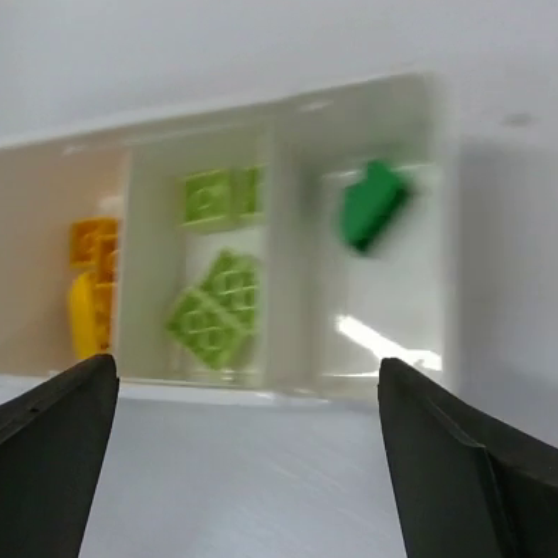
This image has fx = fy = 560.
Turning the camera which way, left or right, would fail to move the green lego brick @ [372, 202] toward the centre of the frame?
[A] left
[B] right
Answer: [A]
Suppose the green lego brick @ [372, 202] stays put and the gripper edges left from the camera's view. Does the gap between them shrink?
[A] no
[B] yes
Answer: [A]
